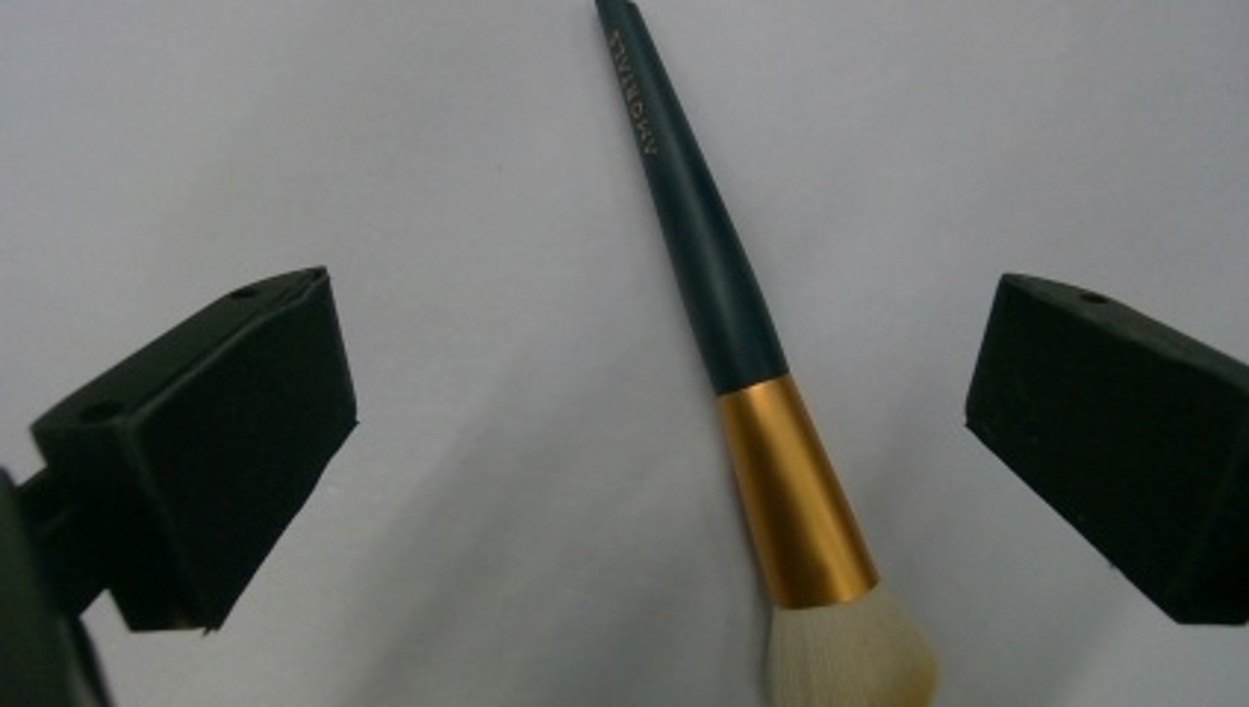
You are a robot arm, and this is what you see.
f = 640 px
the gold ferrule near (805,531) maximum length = 4.6cm.
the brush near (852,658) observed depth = 13.0cm.
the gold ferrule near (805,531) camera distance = 13.2cm.
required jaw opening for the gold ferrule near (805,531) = 2.0cm.
